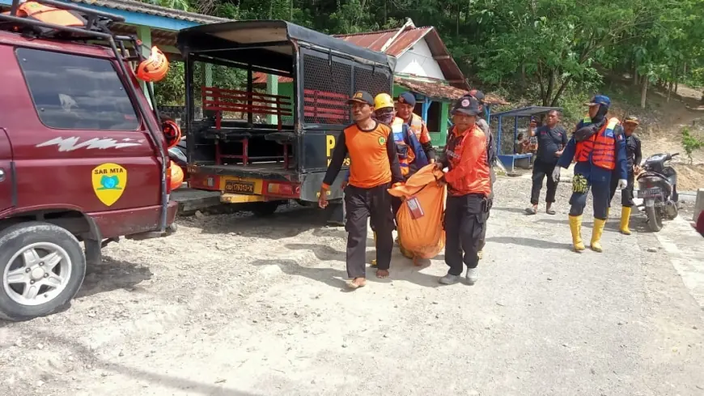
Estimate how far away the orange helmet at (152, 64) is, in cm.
421.1
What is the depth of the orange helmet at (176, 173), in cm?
459.8
